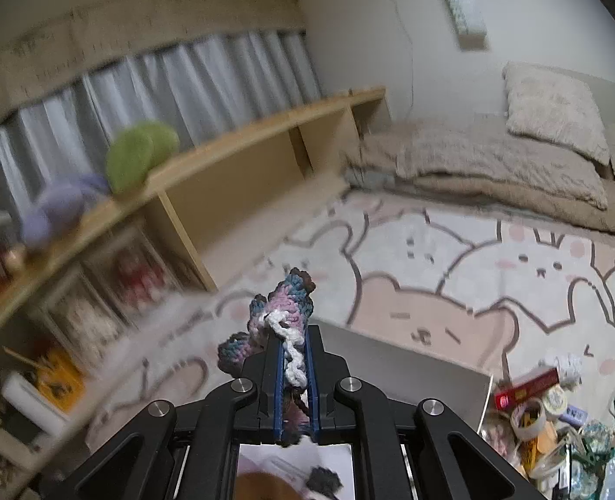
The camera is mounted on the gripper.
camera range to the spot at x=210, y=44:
70 centimetres.
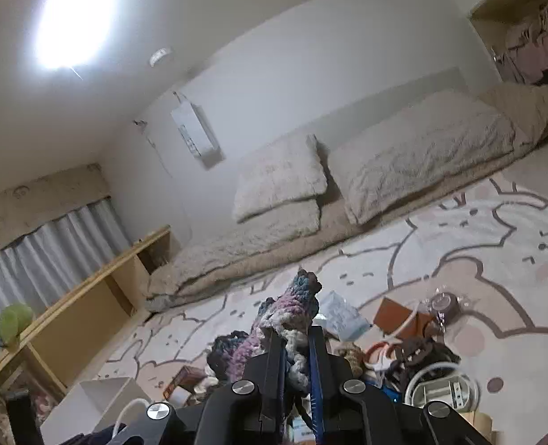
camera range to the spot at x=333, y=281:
61 centimetres.
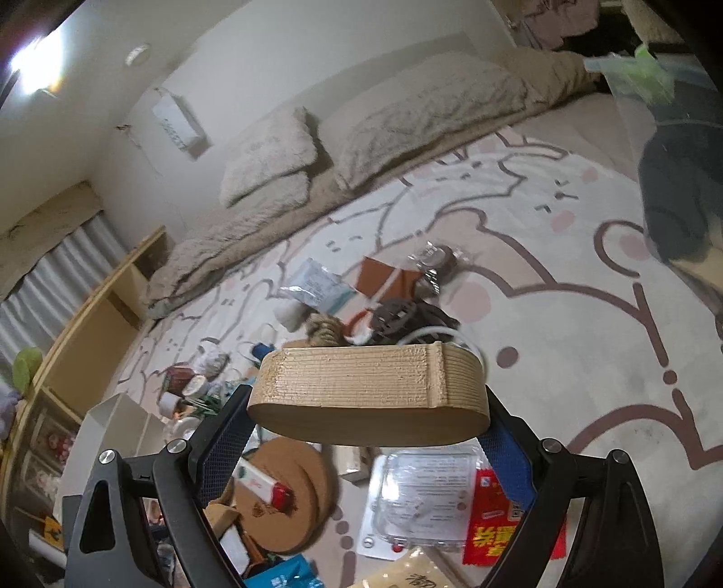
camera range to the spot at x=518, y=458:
7 centimetres.
